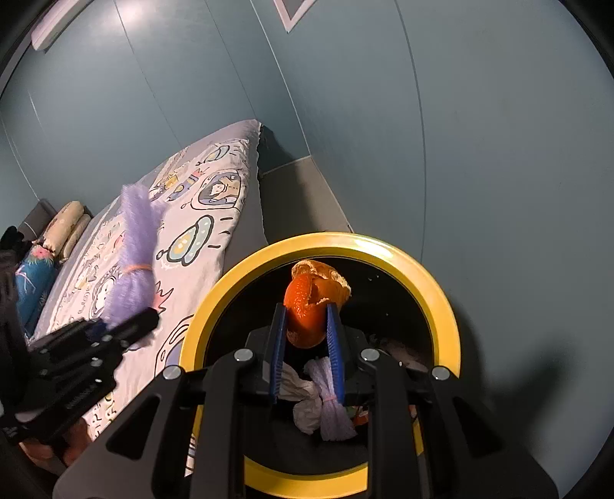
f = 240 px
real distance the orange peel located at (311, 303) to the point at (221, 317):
7 in
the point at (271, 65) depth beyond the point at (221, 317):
37 in
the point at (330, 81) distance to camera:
18 in
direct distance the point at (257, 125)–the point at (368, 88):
51 in
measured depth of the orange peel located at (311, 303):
5 in
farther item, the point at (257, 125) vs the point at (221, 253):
The point at (257, 125)
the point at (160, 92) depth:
44 in
